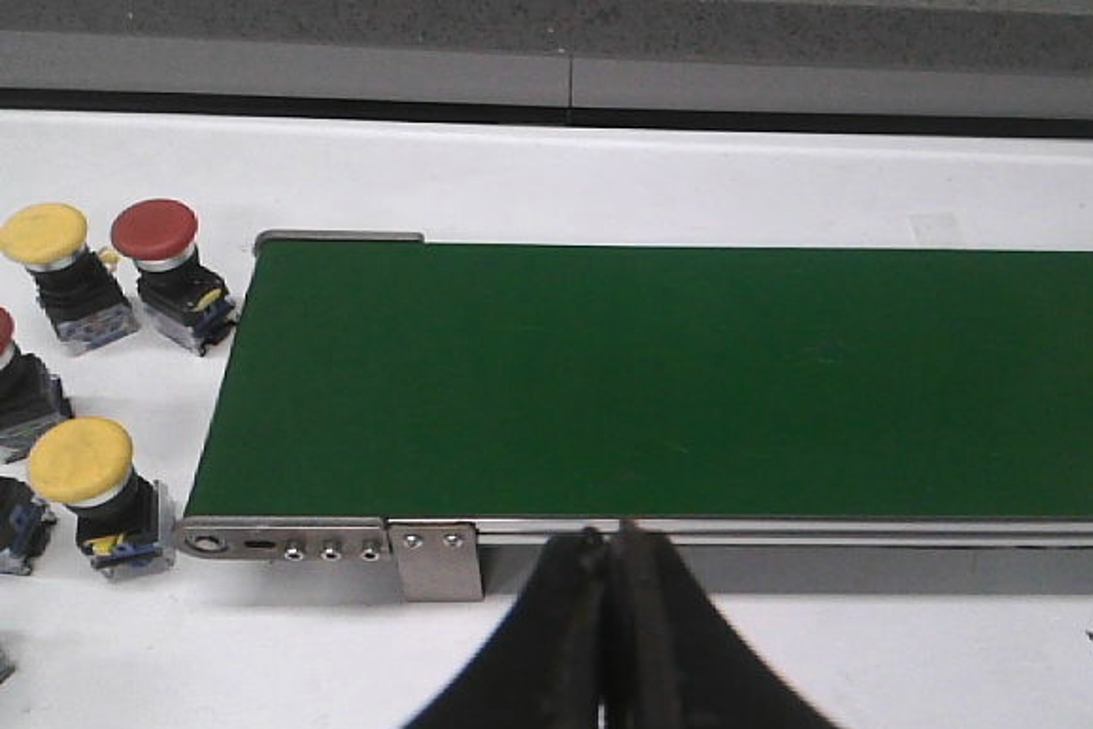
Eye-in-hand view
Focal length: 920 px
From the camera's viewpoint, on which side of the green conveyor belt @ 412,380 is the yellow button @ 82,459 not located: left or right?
right

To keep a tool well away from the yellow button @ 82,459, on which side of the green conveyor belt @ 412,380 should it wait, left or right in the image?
right

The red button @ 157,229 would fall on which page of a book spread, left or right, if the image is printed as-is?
left

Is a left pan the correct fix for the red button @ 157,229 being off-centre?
yes

